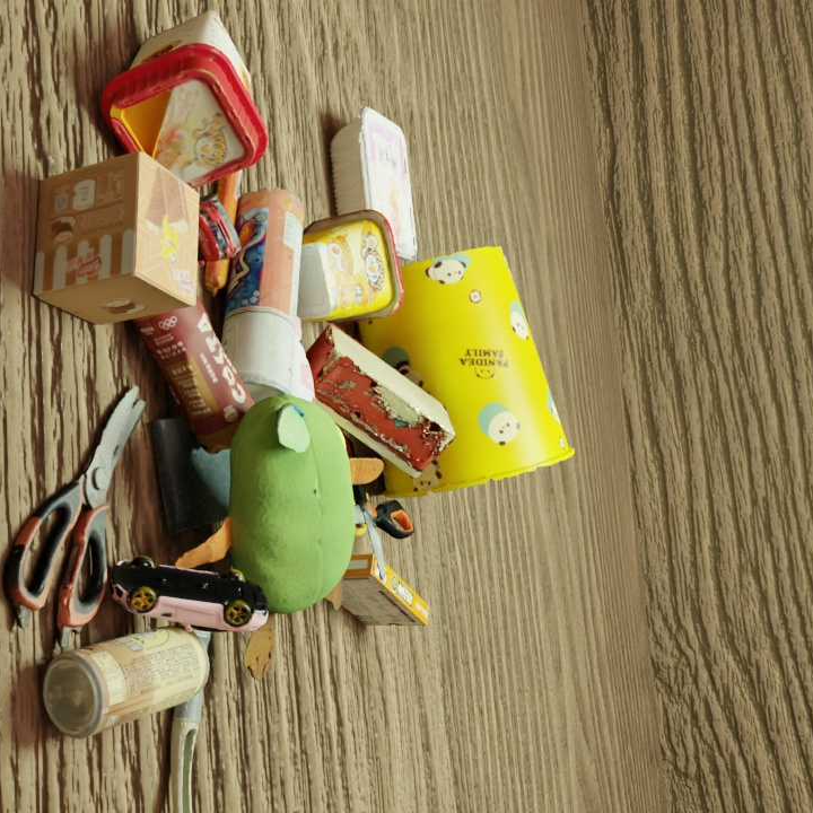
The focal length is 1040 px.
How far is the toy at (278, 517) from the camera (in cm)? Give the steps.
Edge pixels: (345, 440), (244, 663)
Actual span ≈ 20.5 cm
Apparent span = √((345 - 244)² + (663 - 440)²) = 245 px
Depth = focal length · actual span / apparent span = 1040 · 20.5 / 245 = 87.0 cm
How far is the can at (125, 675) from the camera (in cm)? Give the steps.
Edge pixels: (44, 707), (207, 652)
Actual span ≈ 12.2 cm
Apparent span = √((207 - 44)² + (707 - 652)²) = 172 px
Depth = focal length · actual span / apparent span = 1040 · 12.2 / 172 = 73.8 cm
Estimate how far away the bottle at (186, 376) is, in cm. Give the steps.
Edge pixels: (158, 314), (229, 446)
Actual span ≈ 12.4 cm
Apparent span = √((229 - 158)² + (446 - 314)²) = 150 px
Depth = focal length · actual span / apparent span = 1040 · 12.4 / 150 = 86.0 cm
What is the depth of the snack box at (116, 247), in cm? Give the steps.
Edge pixels: (116, 157), (116, 322)
Actual span ≈ 12.2 cm
Apparent span = 322 - 157 = 165 px
Depth = focal length · actual span / apparent span = 1040 · 12.2 / 165 = 76.9 cm
